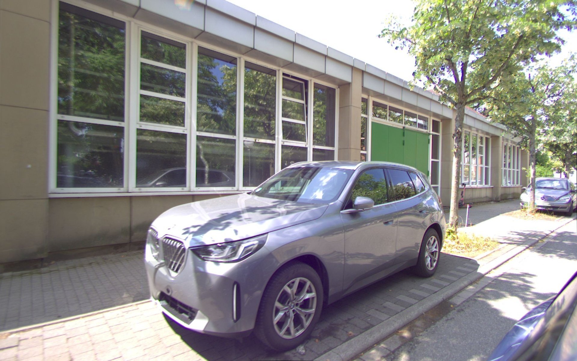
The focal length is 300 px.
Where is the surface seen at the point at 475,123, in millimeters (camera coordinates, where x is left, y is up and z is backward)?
(-9921, 2674, -15530)

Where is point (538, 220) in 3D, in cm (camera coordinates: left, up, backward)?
(-914, -152, -1074)

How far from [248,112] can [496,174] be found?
18.5 m

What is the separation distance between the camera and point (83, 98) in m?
5.25

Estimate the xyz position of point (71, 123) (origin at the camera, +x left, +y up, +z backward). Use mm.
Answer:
(3684, 897, -5167)

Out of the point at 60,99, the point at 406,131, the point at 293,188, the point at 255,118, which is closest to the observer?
the point at 293,188

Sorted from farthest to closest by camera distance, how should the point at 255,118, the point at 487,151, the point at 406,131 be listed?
the point at 487,151, the point at 406,131, the point at 255,118

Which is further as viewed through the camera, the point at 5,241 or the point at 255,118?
the point at 255,118

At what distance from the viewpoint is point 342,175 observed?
3408 millimetres

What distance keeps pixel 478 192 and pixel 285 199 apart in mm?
17596

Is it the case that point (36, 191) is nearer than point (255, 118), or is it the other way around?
point (36, 191)

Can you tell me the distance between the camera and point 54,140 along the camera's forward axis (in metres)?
4.81

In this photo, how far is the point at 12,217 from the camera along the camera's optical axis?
4.12 m

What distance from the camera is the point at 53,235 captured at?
468 cm

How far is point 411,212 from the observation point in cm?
400

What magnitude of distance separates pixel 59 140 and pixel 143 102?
5.57 ft

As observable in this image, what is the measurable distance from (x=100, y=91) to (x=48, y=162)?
64.2 inches

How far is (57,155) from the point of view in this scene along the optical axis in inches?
190

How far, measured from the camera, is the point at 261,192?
13.8ft

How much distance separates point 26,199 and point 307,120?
6.36m

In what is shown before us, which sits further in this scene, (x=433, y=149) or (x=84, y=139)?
(x=433, y=149)

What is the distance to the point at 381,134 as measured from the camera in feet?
35.6

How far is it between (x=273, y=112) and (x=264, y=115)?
0.25 meters
